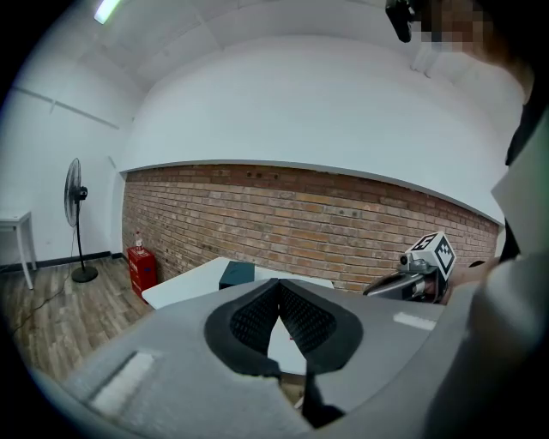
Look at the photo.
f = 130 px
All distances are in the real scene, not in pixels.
A straight line from point column 221, row 204 to point column 171, row 214 would be 610 millimetres long.
The direct distance between point column 165, row 257 and point column 275, row 271 works out to 1166 millimetres.
The depth at point column 208, row 192 is 944 millimetres.
Point column 275, row 249 has a depth from the camera of 834 millimetres.
From the viewpoint of this photo, point column 165, row 257 is 1063 millimetres away.
From where the picture was taken, point column 171, row 214 is about 1035 millimetres away.
